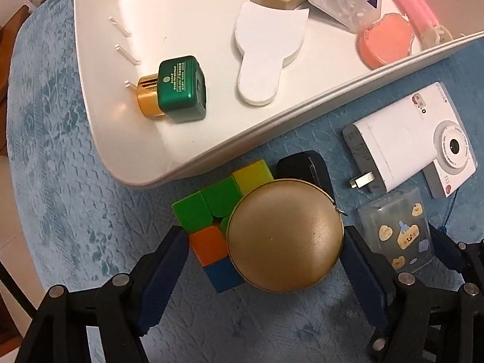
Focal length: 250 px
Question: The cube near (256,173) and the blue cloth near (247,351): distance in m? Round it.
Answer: 0.16 metres.

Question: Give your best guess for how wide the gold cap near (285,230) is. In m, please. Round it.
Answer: 0.05 metres.

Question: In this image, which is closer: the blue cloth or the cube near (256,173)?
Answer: The cube.

